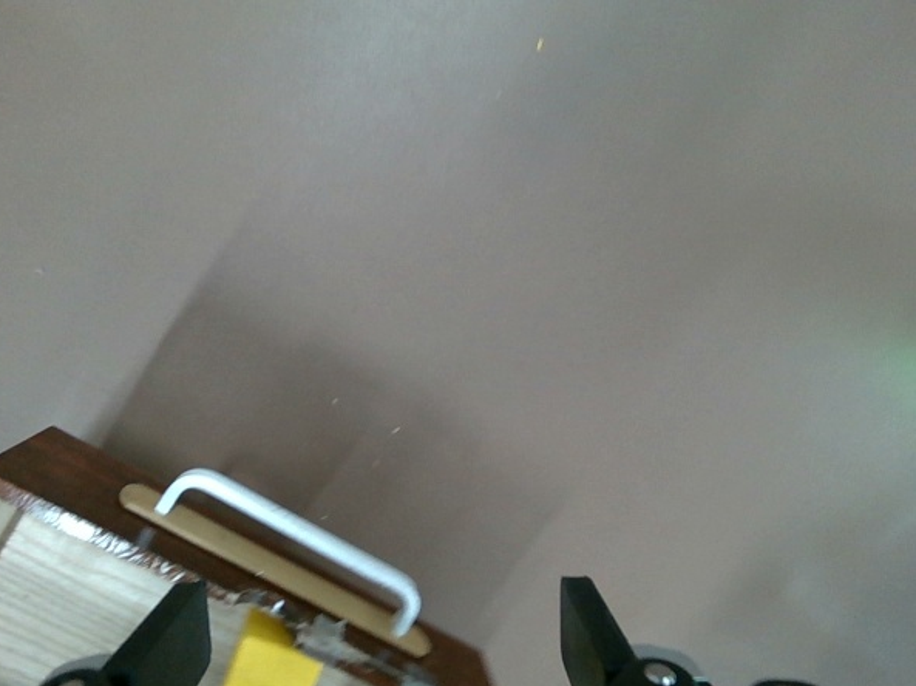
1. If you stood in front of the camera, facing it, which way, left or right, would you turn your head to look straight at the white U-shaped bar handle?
right
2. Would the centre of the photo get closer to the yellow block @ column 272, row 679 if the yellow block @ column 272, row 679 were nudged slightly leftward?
no
